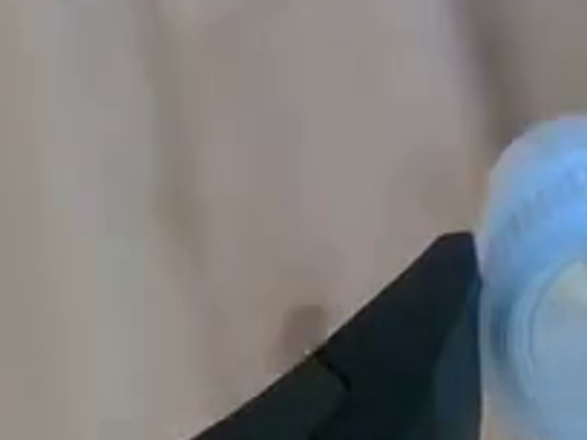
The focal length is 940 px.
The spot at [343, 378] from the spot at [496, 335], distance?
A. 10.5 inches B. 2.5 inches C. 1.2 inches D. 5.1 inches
C. 1.2 inches
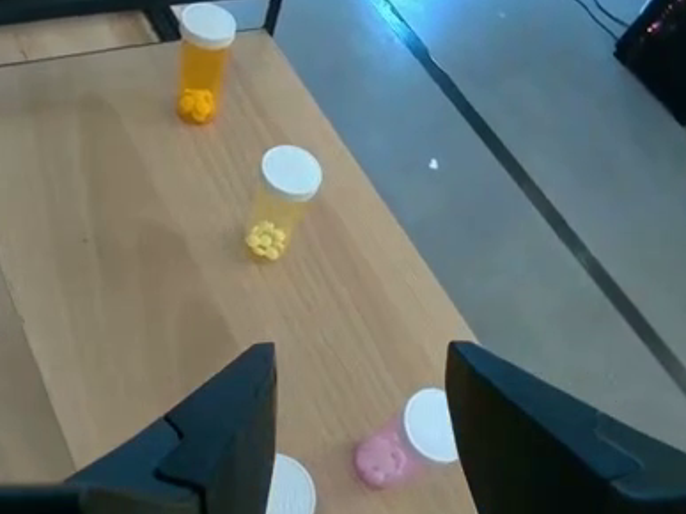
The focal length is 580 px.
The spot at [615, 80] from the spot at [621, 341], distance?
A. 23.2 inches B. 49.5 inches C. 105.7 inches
B. 49.5 inches
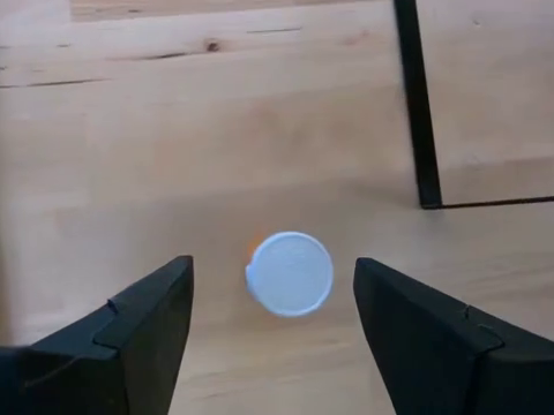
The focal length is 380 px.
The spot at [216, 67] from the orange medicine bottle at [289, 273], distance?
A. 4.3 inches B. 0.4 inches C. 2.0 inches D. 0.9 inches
A. 4.3 inches
